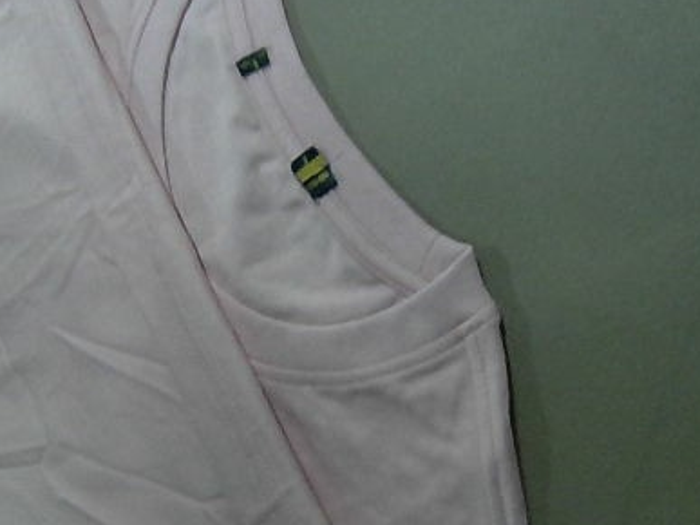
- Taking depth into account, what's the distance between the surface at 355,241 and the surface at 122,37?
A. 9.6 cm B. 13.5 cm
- B. 13.5 cm
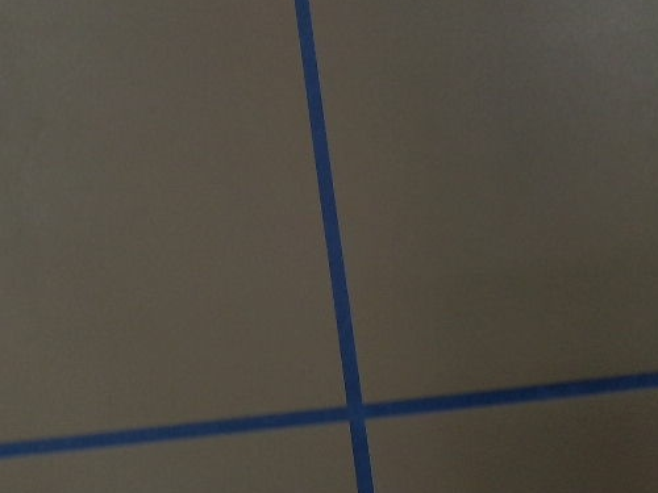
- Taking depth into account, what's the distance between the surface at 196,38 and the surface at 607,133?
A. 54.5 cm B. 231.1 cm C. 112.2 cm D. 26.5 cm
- D. 26.5 cm
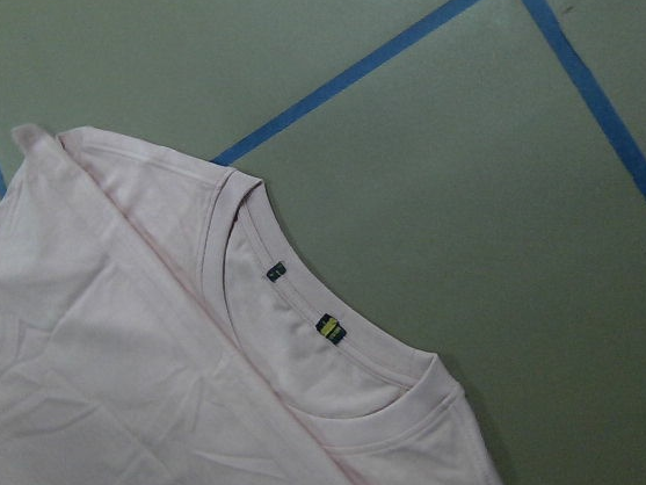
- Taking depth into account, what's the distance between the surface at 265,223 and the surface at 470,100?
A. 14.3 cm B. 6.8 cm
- A. 14.3 cm
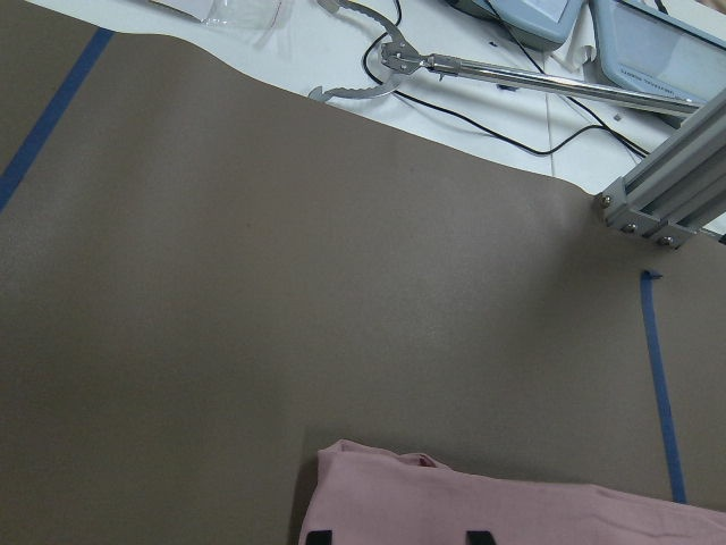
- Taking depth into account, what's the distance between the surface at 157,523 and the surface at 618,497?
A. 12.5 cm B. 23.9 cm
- B. 23.9 cm
